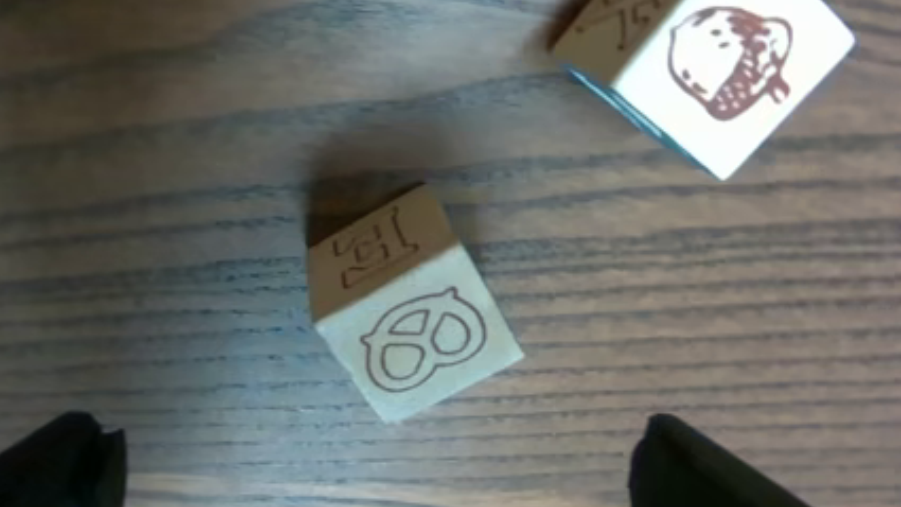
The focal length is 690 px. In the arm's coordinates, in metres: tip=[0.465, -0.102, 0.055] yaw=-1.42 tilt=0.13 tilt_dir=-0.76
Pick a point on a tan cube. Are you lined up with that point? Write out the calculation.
Tan cube: pixel (702, 41)
Spot straight below the gripper: (331, 335)
Error right in the picture ≈ 0.058 m
Error up in the picture ≈ 0.052 m
Picture right, in the arm's axes = (cos(yaw), sin(yaw)) = (cos(-1.42), sin(-1.42)) = (0.150, -0.989)
Picture up, in the arm's axes = (-sin(yaw), cos(yaw)) = (0.989, 0.150)
Move = error right × picture right + error up × picture up = 0.058 × (0.150, -0.989) + 0.052 × (0.989, 0.150) = (0.060, -0.050) m
Target = tip + move = (0.465, -0.102) + (0.060, -0.050) = (0.525, -0.152) m
Length of the move = √(0.060² + (-0.050)²) = 0.078 m
Lined up (within 0.02 m)? 0.078 ≥ 0.02, so no
